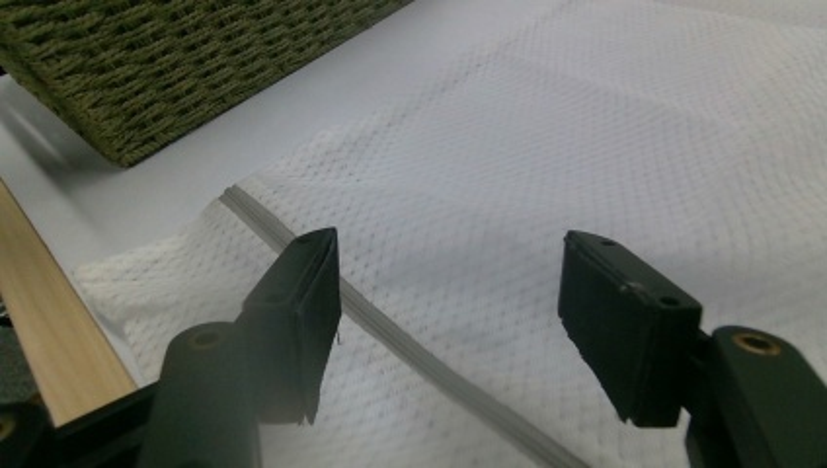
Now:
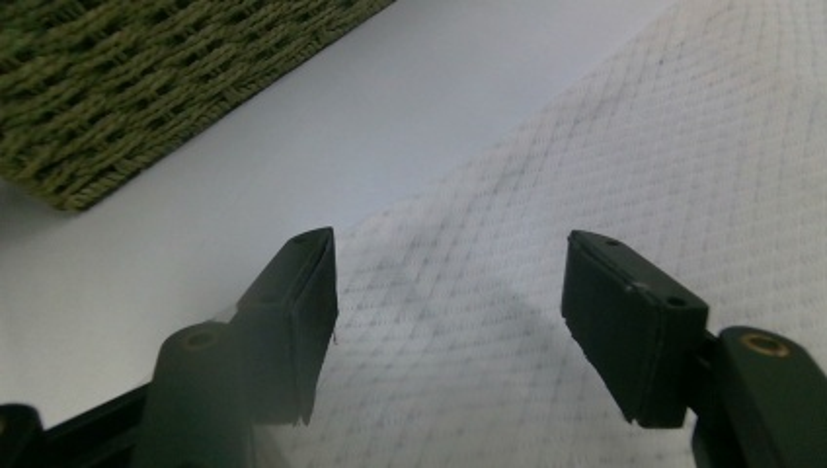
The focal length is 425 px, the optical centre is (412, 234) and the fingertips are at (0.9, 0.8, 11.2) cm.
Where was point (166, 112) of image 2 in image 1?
[189, 105]
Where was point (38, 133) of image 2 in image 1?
[115, 109]
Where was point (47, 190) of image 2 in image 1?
[114, 147]
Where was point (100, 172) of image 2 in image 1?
[145, 140]
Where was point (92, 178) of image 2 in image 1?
[140, 143]
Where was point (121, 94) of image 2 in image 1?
[165, 91]
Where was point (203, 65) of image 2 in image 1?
[214, 78]
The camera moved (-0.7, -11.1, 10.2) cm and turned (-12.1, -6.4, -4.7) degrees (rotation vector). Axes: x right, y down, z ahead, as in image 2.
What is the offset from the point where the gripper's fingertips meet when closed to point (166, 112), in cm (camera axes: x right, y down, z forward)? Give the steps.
In image 1: (189, 105)
Lens distortion: small
With the camera's turn undone = (189, 105) rotated by (12.1, 6.4, 4.7) degrees = (244, -9)
Parallax in y = -9 − 112 = -121 px
Pixels from centre = -9 − 234 = -243 px
Depth = (focal length × move down − pixels from centre × move ahead) ÷ parallax = (425 × (-11.1) − (-243) × 10.2) ÷ (-121) = (-4717.5 − (-2478.6)) ÷ (-121) = -2238.9 ÷ (-121) = 18.5 cm
Right of the camera = (x − centre x) × depth ÷ focal length = (166 − 412) × 18.5 ÷ 425 = -10.7 cm
Down from the camera = (y − centre y) × depth ÷ focal length = (112 − 234) × 18.5 ÷ 425 = -5.3 cm
From the fingertips = (right, down, depth) − fingertips = (-10.7, -5.3, 18.5) − (0.9, 0.8, 11.2) = (-11.6, -6.1, 7.3) cm
Between the fingers? no
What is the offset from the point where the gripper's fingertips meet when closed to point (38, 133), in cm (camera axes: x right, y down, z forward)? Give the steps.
In image 1: (115, 109)
Lens distortion: small
With the camera's turn undone = (115, 109) rotated by (12.1, 6.4, 4.7) degrees = (172, -7)
Parallax in y = -7 − 133 = -140 px
Pixels from centre = -7 − 234 = -241 px
Depth = (focal length × move down − pixels from centre × move ahead) ÷ parallax = (425 × (-11.1) − (-241) × 10.2) ÷ (-140) = (-4717.5 − (-2458.2)) ÷ (-140) = -2259.3 ÷ (-140) = 16.1 cm
Right of the camera ≈ -14.3 cm
Down from the camera ≈ -3.9 cm
From the fingertips = (right, down, depth) − fingertips = (-14.3, -3.9, 16.1) − (0.9, 0.8, 11.2) = (-15.2, -4.7, 4.9) cm
Between the fingers? no
